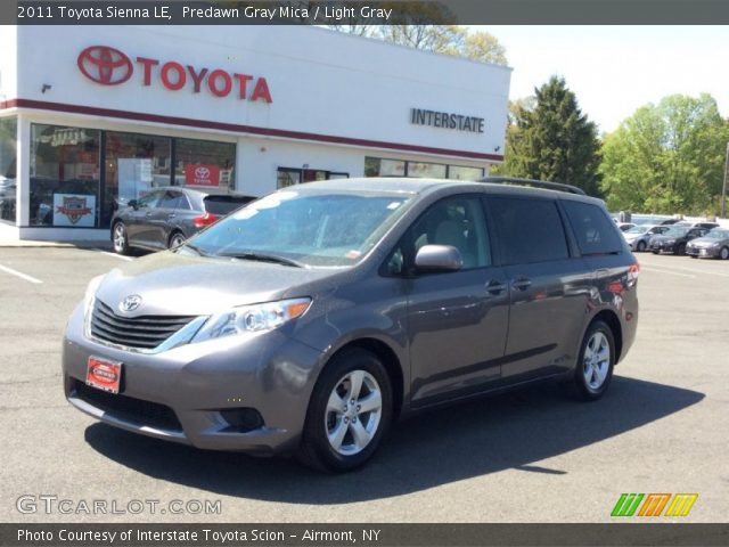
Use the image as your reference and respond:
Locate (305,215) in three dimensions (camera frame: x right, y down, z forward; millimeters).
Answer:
(-413, -405, 5598)

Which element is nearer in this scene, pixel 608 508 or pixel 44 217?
pixel 608 508

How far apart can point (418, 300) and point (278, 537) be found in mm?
1825

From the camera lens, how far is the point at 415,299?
5039 mm

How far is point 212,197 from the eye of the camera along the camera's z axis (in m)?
15.3

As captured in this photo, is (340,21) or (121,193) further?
(340,21)

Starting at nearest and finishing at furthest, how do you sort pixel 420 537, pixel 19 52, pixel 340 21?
1. pixel 420 537
2. pixel 19 52
3. pixel 340 21

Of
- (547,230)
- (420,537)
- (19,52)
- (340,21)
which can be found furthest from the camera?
(340,21)

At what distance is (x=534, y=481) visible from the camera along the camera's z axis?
4.79 meters

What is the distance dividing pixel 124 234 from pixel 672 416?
13.3m

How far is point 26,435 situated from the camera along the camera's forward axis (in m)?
4.99

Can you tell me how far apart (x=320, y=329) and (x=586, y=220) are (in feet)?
11.6

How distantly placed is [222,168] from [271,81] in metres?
3.00

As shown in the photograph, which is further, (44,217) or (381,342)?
(44,217)

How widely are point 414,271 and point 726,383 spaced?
15.0 ft

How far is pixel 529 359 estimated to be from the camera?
20.0ft

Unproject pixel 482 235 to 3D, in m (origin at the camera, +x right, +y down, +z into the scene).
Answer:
(0.86, -0.28, 5.79)

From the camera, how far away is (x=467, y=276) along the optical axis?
5504 mm

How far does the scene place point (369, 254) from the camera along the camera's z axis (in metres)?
4.98

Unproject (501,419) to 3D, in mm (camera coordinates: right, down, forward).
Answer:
(1068, 1139, 6184)

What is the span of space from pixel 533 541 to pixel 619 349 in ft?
12.2

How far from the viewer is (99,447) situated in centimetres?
488

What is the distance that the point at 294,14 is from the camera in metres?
32.9
